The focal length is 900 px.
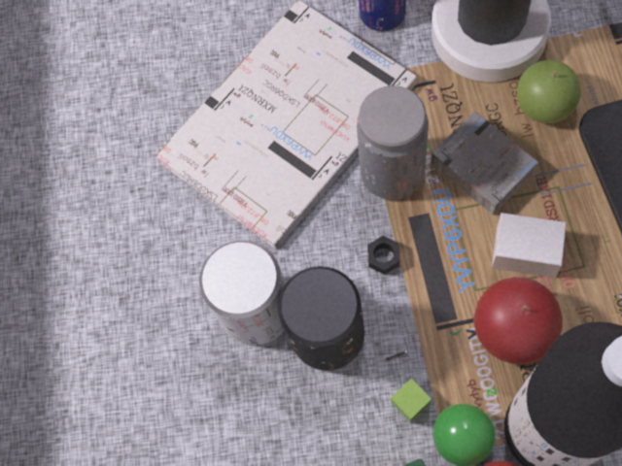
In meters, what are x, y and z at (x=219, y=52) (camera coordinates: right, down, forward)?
(-0.103, -0.203, 1.018)

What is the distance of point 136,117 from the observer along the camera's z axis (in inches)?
39.28

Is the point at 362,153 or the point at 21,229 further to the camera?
the point at 21,229

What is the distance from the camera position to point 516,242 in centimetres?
86.8

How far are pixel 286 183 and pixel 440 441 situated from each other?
0.306 m

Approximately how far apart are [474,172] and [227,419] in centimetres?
34.8

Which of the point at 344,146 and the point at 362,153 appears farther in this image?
the point at 344,146

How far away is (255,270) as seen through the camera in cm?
80.8

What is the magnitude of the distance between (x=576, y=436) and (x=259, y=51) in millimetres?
562

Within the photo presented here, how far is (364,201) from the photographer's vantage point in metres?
0.940

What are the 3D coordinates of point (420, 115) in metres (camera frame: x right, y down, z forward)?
(0.100, -0.108, 0.824)

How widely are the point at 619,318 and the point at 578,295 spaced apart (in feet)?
0.146

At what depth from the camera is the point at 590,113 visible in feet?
3.089

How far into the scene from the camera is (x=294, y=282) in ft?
2.627

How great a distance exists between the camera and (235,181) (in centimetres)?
94.2

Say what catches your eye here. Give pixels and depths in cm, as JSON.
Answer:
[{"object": "box", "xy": [529, 245], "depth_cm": 86.6}, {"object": "jar", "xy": [392, 142], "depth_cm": 81.7}, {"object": "block", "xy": [410, 400], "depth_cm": 83.8}, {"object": "book", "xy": [282, 123], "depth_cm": 96.1}]

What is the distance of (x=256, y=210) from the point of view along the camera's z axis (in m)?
0.929
